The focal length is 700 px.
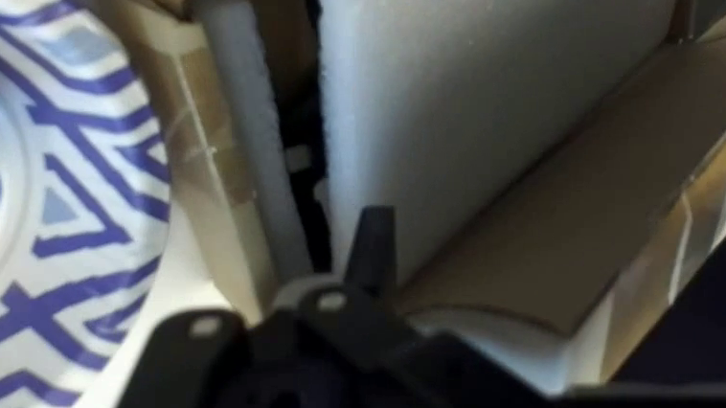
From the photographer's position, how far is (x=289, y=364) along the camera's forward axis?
11.6cm

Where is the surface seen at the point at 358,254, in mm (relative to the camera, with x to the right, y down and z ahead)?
(-1, 9, 134)

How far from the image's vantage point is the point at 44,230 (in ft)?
0.676

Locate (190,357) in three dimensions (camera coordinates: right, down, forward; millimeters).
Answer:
(-24, 22, 105)

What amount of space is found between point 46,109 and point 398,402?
0.133 meters

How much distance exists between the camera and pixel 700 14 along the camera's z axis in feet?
1.435

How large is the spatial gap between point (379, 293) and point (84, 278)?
11.0 cm

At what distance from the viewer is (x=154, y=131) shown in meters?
0.186

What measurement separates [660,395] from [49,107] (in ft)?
0.512

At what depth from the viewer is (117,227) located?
19.8cm

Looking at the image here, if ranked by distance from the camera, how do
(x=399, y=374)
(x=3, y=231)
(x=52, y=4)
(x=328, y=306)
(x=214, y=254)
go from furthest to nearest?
1. (x=214, y=254)
2. (x=3, y=231)
3. (x=52, y=4)
4. (x=328, y=306)
5. (x=399, y=374)

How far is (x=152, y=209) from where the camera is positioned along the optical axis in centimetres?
19.3

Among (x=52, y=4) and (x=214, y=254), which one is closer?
(x=52, y=4)

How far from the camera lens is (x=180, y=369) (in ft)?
0.338

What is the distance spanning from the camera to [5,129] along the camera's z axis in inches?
7.59

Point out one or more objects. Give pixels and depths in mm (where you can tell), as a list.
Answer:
- box (211, 160)
- patterned bowl (93, 217): 200 mm

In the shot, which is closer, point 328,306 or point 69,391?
point 328,306
